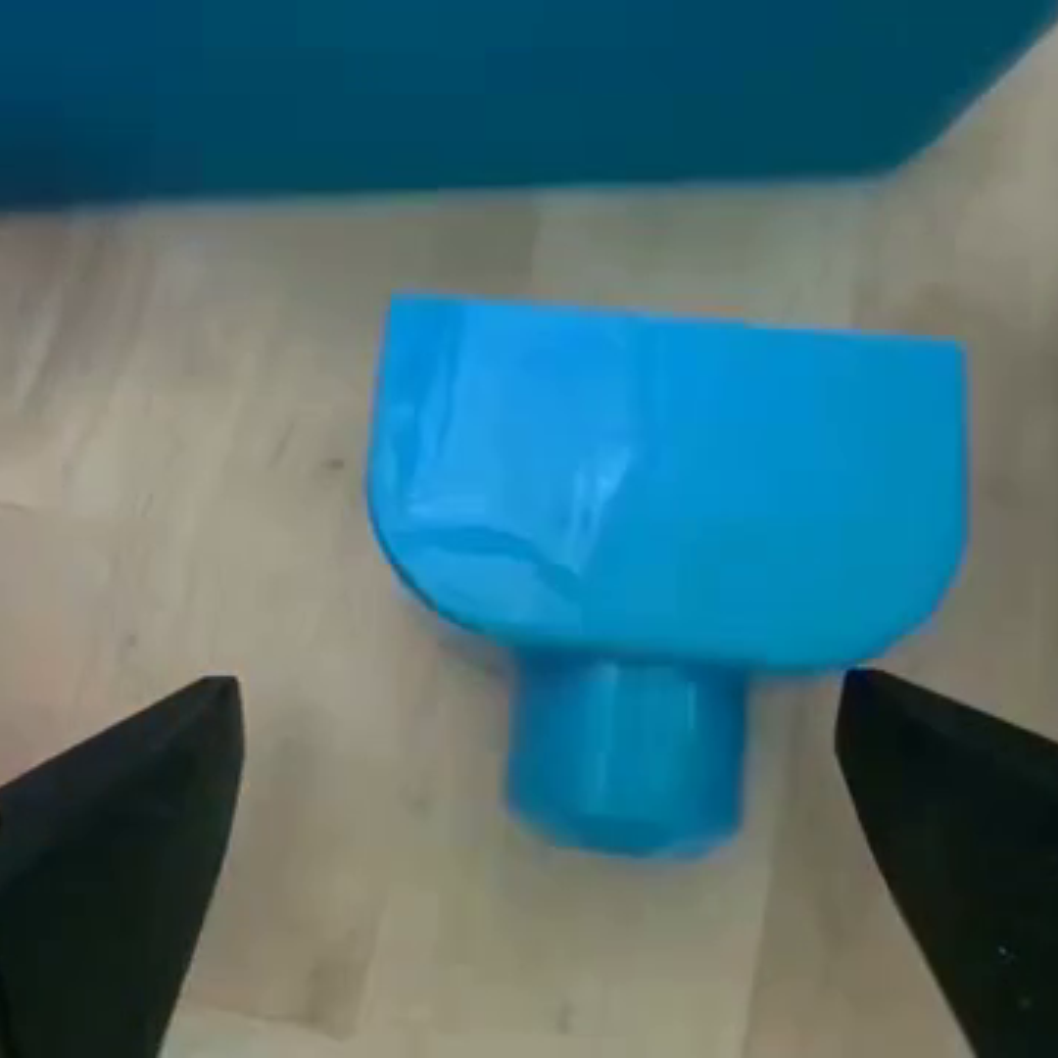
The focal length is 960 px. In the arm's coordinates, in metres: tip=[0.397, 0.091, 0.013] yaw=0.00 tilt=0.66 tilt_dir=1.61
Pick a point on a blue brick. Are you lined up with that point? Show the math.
Blue brick: at (668, 559)
Going straight down, the gripper lands at: (533, 704)
Error right in the picture ≈ 0.012 m
Error up in the picture ≈ 0.011 m
Picture right, in the arm's axes = (cos(yaw), sin(yaw)) = (cos(0.00), sin(0.00)) = (1.000, 0.000)
Picture up, in the arm's axes = (-sin(yaw), cos(yaw)) = (0.000, 1.000)
Move = error right × picture right + error up × picture up = 0.012 × (1.000, 0.000) + 0.011 × (0.000, 1.000) = (0.012, 0.011) m
Goal = tip + move = (0.397, 0.091) + (0.012, 0.011) = (0.409, 0.102) m
Length of the move = √(0.012² + 0.011²) = 0.016 m
Lined up (within 0.02 m)? 0.016 < 0.02, so yes
